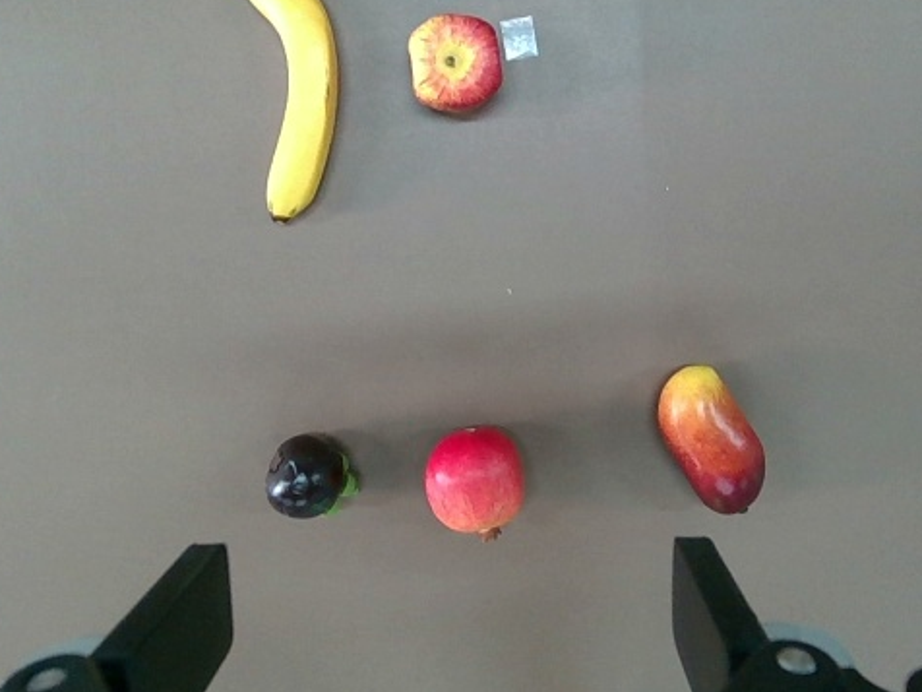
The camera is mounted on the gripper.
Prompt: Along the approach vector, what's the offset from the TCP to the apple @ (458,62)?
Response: 14.2 in

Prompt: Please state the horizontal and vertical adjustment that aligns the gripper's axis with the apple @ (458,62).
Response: left by 0.8 in; up by 6.9 in

